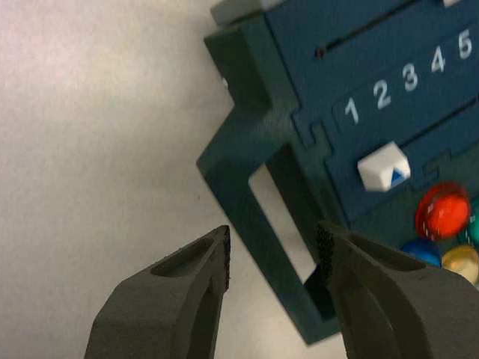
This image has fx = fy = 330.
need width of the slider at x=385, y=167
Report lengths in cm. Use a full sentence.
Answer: The true width of the slider at x=385, y=167 is 2.1 centimeters.
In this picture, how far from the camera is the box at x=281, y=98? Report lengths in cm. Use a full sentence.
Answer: The box at x=281, y=98 lies at roughly 12.4 centimeters from the camera.
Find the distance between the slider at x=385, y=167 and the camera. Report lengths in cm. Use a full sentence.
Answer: Looking through the camera, the slider at x=385, y=167 is about 13.4 centimeters away.
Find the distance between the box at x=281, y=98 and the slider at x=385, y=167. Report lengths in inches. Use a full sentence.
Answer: The segment joining the box at x=281, y=98 and the slider at x=385, y=167 has a length of 2.1 inches.
